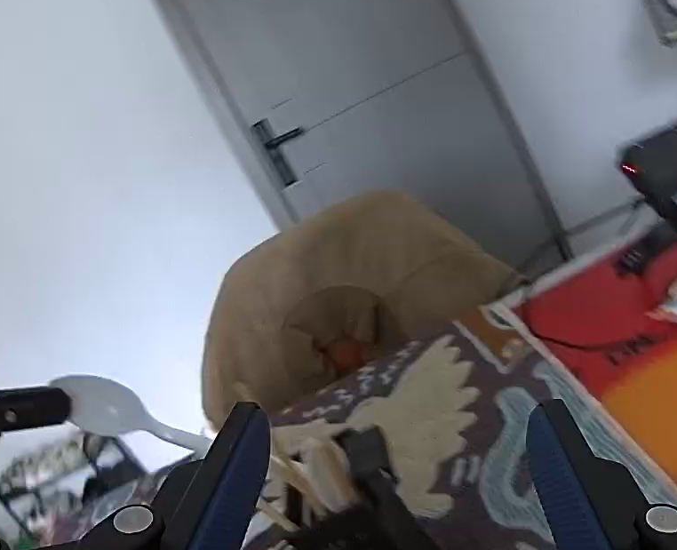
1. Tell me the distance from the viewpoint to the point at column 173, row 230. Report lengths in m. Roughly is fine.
about 1.82 metres
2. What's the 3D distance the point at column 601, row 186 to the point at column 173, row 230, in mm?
about 1359 millimetres
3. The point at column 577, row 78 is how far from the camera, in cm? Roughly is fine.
about 114 centimetres
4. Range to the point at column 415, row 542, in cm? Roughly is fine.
about 29 centimetres
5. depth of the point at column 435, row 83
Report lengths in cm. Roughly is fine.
about 172 centimetres
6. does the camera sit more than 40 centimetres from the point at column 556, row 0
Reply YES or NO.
YES
